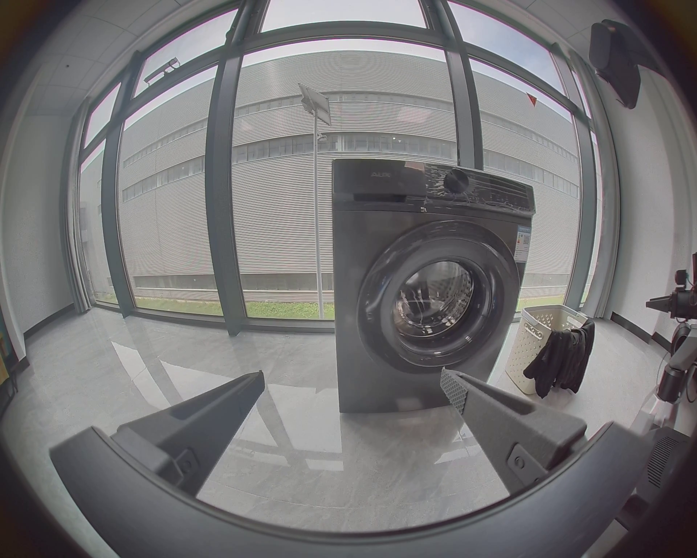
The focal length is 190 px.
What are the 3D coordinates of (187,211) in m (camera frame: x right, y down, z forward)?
(-1.111, -0.470, 1.019)

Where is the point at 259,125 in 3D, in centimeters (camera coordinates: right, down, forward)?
(-53.7, -93.3, 87.8)

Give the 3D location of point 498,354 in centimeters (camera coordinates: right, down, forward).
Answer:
(54.4, 27.0, 53.7)

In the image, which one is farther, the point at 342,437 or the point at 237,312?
the point at 237,312

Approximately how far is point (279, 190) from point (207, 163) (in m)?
0.455

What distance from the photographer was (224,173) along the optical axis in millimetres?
903

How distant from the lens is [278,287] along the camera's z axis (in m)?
1.180

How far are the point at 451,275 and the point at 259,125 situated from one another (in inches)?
51.09

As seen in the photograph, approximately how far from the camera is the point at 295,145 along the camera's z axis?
36.40 inches

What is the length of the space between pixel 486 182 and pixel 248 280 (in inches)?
51.57

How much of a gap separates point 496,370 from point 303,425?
0.956m

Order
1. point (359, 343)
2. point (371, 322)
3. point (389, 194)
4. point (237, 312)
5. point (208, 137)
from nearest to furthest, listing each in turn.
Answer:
1. point (389, 194)
2. point (371, 322)
3. point (359, 343)
4. point (208, 137)
5. point (237, 312)

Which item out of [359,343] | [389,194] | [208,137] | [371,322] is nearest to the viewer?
[389,194]

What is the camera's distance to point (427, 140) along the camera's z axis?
897 mm

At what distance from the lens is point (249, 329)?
1193mm

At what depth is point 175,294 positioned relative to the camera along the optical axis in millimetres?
1209

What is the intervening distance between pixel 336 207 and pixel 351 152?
2.487 ft

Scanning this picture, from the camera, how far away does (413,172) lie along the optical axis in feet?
1.244

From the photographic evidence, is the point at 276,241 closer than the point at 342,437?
No

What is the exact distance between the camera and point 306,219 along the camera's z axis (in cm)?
105.3

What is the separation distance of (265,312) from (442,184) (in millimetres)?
1244

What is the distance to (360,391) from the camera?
57.5cm

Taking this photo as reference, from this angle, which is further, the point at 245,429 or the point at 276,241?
the point at 276,241
